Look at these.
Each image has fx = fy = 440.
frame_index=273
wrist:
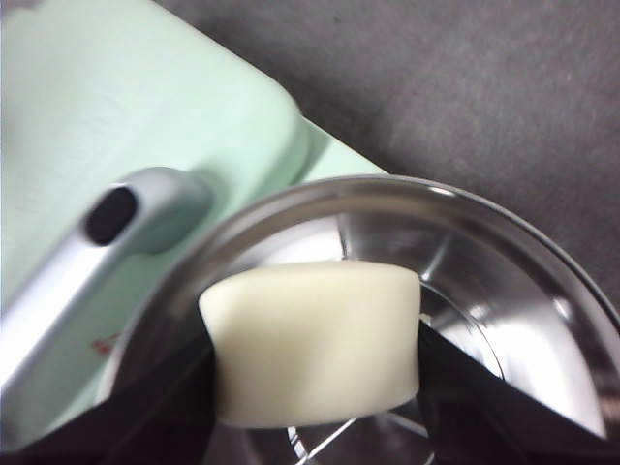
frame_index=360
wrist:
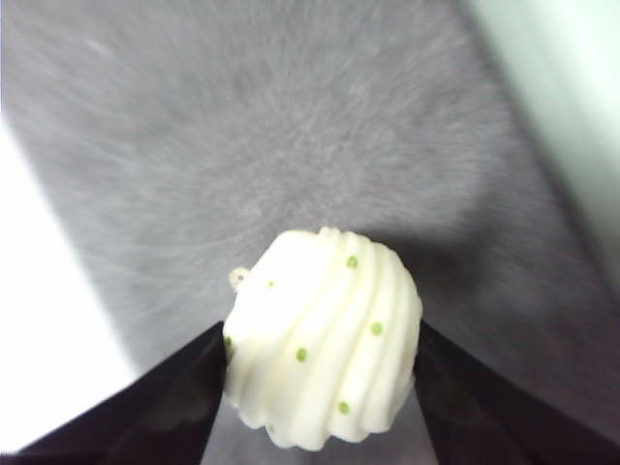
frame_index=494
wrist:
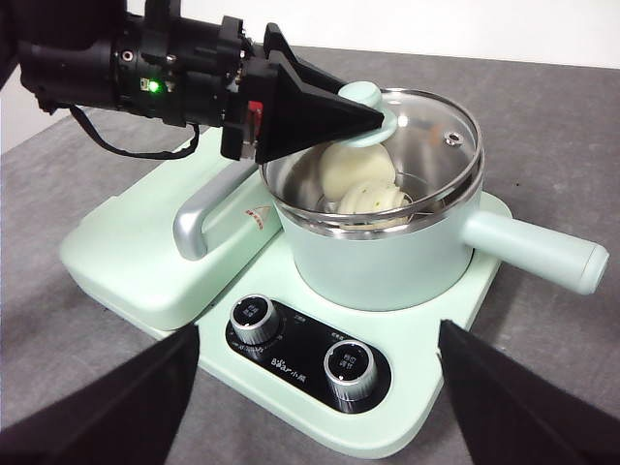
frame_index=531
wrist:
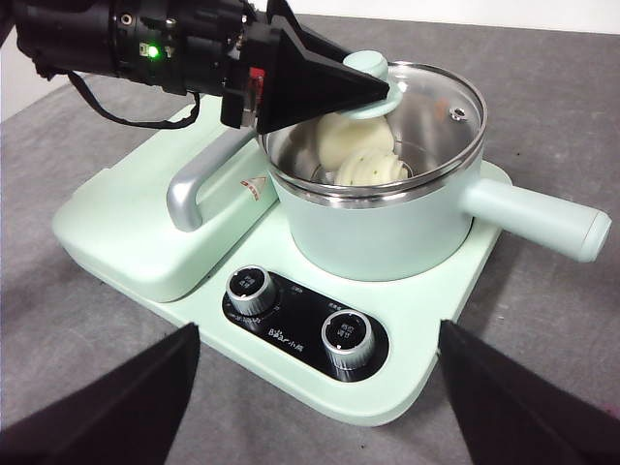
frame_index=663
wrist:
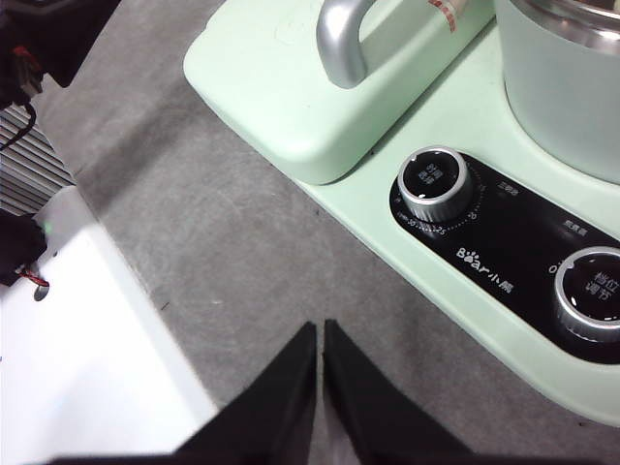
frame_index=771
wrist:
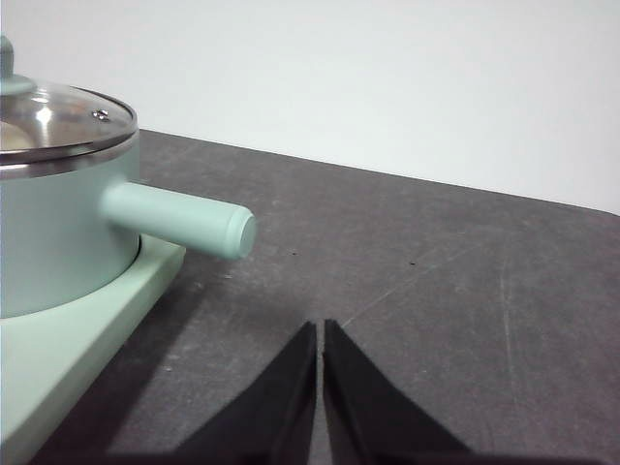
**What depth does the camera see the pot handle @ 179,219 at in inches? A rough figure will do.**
9 inches

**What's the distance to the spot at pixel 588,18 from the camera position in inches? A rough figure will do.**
24 inches

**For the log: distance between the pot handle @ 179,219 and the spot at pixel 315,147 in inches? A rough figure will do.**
20 inches

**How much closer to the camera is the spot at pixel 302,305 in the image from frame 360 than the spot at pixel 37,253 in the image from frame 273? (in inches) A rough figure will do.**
4 inches

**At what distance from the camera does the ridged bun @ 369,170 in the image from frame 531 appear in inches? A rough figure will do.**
13 inches

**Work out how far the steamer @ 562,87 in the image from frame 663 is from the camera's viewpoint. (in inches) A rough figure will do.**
7 inches

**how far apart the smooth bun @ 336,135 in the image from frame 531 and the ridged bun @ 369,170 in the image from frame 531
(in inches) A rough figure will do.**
2 inches

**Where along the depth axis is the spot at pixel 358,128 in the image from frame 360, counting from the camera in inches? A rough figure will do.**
6 inches

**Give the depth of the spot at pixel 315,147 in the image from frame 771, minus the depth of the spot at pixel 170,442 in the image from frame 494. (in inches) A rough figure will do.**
24 inches

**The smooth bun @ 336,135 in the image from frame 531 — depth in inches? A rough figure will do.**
14 inches

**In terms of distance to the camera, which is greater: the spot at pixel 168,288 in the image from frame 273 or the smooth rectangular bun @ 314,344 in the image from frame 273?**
the spot at pixel 168,288 in the image from frame 273

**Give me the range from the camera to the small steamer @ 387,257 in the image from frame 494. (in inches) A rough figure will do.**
11 inches

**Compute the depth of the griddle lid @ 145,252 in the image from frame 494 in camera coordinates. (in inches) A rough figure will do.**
15 inches

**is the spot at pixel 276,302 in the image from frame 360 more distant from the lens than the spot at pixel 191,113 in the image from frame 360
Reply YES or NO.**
NO

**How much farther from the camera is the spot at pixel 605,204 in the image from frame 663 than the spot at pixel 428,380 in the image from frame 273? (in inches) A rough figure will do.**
4 inches

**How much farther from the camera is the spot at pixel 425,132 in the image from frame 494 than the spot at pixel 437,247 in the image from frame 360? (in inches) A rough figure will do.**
8 inches

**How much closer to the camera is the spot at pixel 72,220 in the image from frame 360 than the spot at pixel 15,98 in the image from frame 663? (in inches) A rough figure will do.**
6 inches

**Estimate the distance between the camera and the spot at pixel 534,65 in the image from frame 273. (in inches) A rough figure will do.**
11 inches

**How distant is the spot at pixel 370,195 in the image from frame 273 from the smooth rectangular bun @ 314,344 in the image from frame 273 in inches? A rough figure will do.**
2 inches

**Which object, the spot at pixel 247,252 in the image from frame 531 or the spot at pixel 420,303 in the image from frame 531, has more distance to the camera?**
the spot at pixel 247,252 in the image from frame 531

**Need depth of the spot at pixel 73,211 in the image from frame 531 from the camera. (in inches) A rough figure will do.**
16 inches

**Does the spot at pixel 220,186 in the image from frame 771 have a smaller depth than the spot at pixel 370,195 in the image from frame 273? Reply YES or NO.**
NO

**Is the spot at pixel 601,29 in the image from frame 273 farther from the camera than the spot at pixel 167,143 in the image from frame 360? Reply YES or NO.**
YES

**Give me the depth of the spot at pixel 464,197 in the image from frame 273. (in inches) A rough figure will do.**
5 inches

